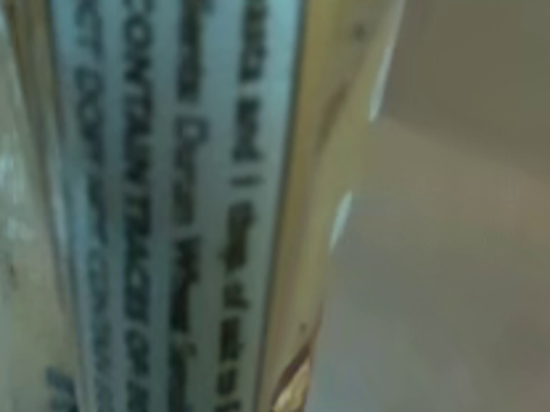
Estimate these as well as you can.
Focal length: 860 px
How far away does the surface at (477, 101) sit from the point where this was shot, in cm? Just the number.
52.1
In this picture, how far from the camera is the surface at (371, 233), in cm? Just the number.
47.1
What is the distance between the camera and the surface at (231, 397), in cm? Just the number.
6.3
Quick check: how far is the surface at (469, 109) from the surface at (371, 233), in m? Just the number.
0.108
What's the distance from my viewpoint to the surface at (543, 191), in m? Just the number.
0.509
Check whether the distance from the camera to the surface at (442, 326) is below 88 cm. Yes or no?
yes
